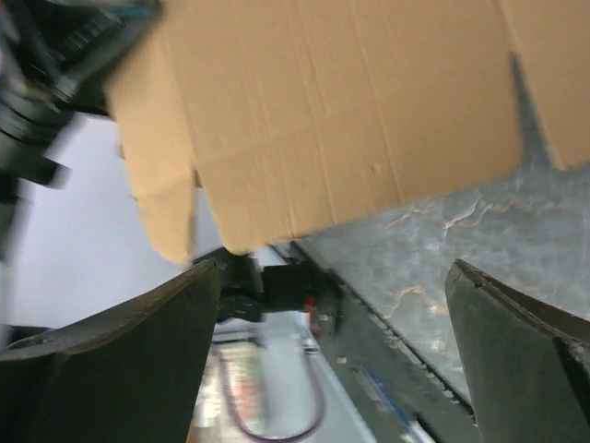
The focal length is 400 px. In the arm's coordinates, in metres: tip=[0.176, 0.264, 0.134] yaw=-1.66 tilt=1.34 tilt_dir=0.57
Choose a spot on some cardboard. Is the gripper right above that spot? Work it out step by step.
Cardboard: at (331, 105)
Going straight down, the gripper lands at: (572, 256)
Offset right in the image ≈ -0.045 m
Offset up in the image ≈ 0.074 m
Image right, in the arm's axes = (cos(yaw), sin(yaw)) = (cos(-1.66), sin(-1.66)) = (-0.089, -0.996)
Image up, in the arm's axes = (-sin(yaw), cos(yaw)) = (0.996, -0.089)
Move = offset right · image right + offset up · image up = -0.045 · (-0.089, -0.996) + 0.074 · (0.996, -0.089) = (0.078, 0.038) m
Target = tip + move = (0.176, 0.264) + (0.078, 0.038) = (0.254, 0.302) m
Length of the move = √(0.078² + 0.038²) = 0.087 m
Lined up (within 0.02 m)? 0.087 ≥ 0.02, so no
